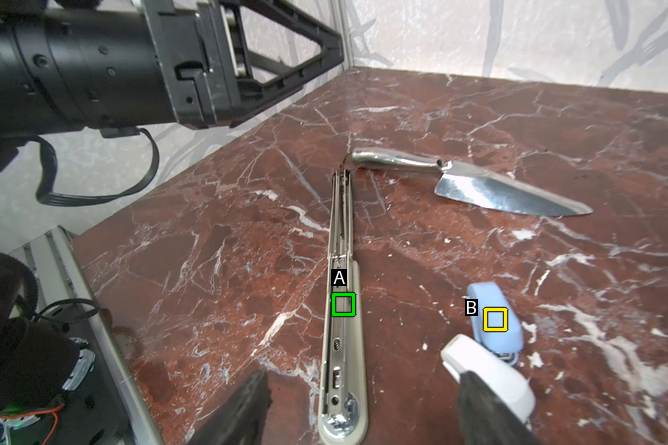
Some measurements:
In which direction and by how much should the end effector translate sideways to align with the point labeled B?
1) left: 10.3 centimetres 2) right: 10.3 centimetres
2)
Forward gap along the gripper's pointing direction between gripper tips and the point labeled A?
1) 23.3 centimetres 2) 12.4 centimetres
2)
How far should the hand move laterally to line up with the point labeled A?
left: 1.1 centimetres
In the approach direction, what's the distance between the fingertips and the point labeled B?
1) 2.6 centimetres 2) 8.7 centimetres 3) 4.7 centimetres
2)
